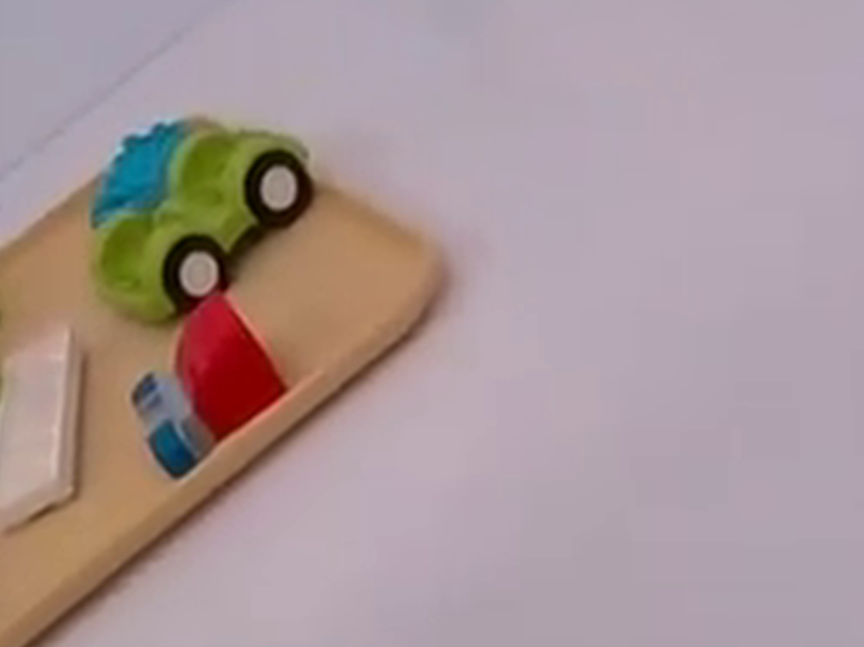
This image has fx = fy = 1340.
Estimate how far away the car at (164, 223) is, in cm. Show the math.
Actual span ≈ 9.1 cm
Edges: (97, 285), (268, 129)
Apparent span = √((268 - 97)² + (285 - 129)²) = 231 px
Depth = focal length · actual span / apparent span = 1340 · 9.1 / 231 = 52.8 cm
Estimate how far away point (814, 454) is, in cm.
32.1
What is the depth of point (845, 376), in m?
0.335
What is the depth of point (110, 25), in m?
0.759
